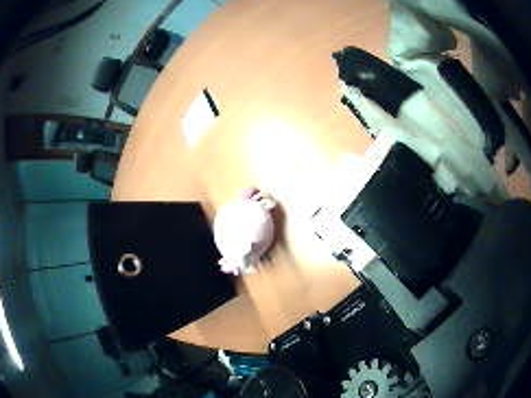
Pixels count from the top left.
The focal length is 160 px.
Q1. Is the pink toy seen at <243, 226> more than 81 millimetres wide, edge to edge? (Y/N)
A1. Y

